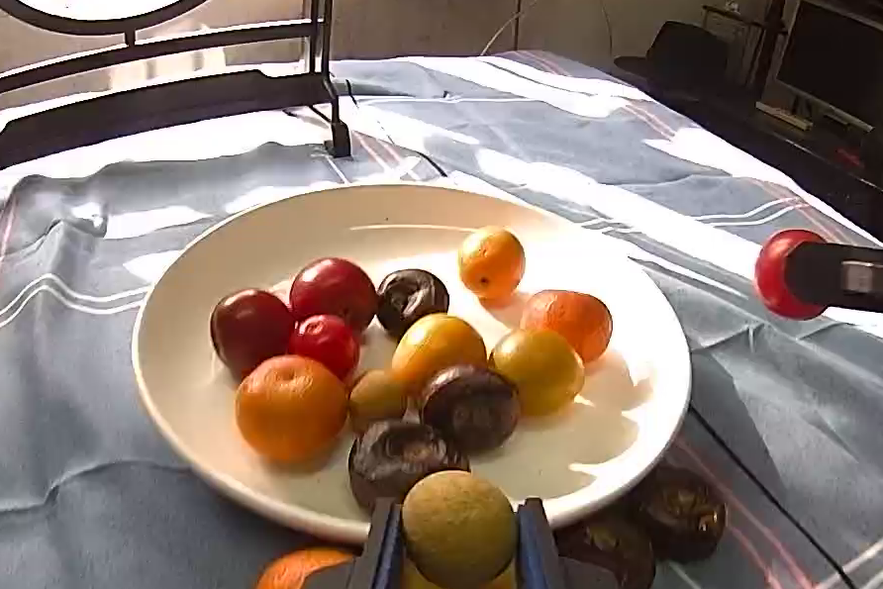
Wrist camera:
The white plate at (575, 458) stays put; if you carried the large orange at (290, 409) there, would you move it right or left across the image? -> right
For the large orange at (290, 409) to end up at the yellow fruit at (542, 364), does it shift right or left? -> right
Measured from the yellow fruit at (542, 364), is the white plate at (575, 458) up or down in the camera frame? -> down
